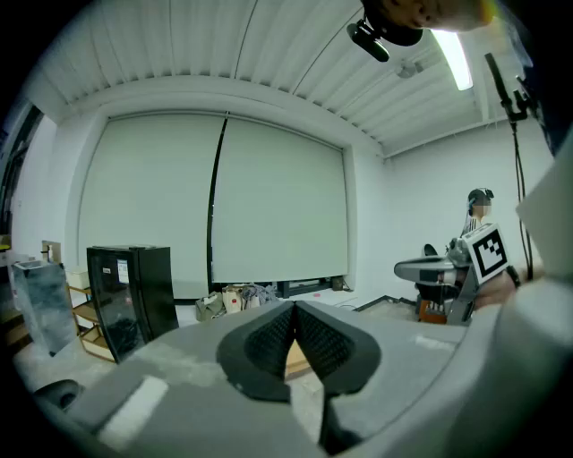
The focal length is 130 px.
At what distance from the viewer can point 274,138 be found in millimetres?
1495

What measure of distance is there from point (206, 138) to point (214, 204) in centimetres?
76.8

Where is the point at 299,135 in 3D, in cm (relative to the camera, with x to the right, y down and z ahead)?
(12.3, -133.1, 163.2)

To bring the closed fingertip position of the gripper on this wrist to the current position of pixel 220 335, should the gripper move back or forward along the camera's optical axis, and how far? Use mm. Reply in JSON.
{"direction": "back", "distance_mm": 54}

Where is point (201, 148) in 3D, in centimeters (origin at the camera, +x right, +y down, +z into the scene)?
(-93.9, -88.9, 114.6)

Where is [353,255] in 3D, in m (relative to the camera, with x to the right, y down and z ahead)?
(0.866, 0.330, 1.755)

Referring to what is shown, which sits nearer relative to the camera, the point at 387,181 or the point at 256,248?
the point at 256,248

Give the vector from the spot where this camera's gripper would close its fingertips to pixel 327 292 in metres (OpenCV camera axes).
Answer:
(0.495, 0.791, 1.616)

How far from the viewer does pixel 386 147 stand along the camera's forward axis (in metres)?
1.988

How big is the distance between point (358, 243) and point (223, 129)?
2223 mm

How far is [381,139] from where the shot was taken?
1.884 m

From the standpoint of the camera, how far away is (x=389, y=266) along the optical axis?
206.0 cm

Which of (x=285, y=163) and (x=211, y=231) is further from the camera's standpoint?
(x=285, y=163)

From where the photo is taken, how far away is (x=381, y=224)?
6.436 ft

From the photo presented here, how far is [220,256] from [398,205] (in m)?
2.832

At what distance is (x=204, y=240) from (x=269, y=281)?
31.84 inches

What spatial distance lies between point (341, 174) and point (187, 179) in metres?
1.985

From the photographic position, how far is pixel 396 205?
2053 mm

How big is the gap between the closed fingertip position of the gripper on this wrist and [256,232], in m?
1.344

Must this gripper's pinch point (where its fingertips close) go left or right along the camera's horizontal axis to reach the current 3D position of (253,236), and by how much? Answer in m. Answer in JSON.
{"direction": "left", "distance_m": 0.394}

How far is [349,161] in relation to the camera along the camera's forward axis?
1.812 metres

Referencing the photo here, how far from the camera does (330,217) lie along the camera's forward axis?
1.774m

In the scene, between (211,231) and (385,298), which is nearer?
(211,231)

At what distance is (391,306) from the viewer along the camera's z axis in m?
1.743

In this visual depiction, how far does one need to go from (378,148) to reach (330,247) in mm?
2045
